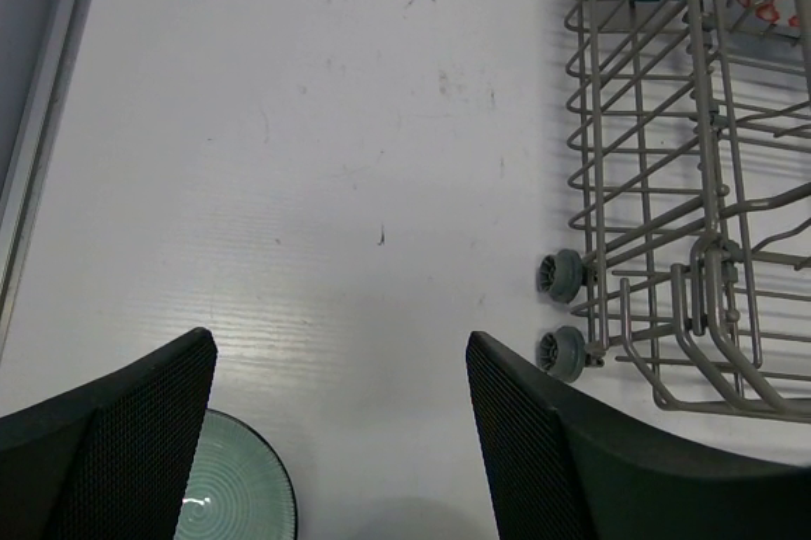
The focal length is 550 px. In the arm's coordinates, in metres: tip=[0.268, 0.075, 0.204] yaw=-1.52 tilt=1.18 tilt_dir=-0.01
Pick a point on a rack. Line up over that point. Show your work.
Rack: at (685, 281)
Spot straight below the gripper: (303, 398)
Offset right in the picture ≈ 0.160 m
Offset up in the picture ≈ 0.044 m
Picture right, in the arm's axes = (cos(yaw), sin(yaw)) = (cos(-1.52), sin(-1.52)) = (0.051, -0.999)
Picture up, in the arm's axes = (-sin(yaw), cos(yaw)) = (0.999, 0.051)
Move = offset right * picture right + offset up * picture up = 0.160 * (0.051, -0.999) + 0.044 * (0.999, 0.051) = (0.052, -0.158) m
Target = tip + move = (0.268, 0.075) + (0.052, -0.158) = (0.320, -0.083) m
Length of the move = sqrt(0.052^2 + (-0.158)^2) = 0.166 m
Lined up to begin with (within 0.02 m)? 0.166 >= 0.02, so no
